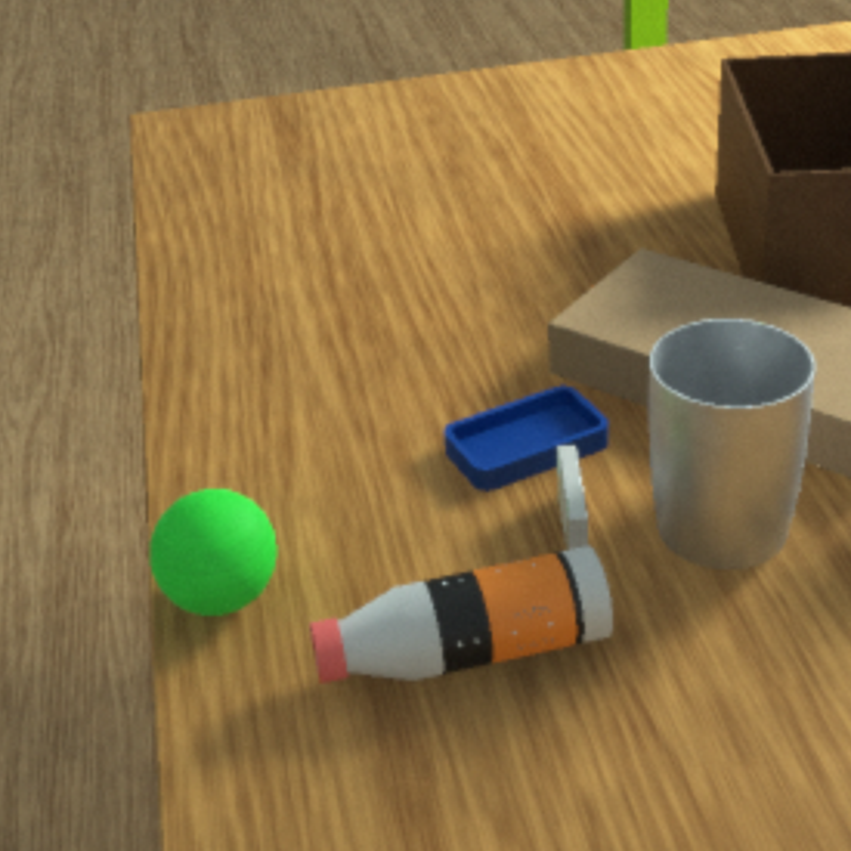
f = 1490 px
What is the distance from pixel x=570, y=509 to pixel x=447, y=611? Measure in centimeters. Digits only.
10.6
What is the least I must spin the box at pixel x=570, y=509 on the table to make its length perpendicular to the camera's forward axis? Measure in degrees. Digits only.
89
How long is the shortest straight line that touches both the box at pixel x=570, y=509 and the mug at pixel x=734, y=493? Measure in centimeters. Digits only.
3.8
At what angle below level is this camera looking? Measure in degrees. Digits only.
35
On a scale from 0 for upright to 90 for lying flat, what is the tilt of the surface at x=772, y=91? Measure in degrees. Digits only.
0
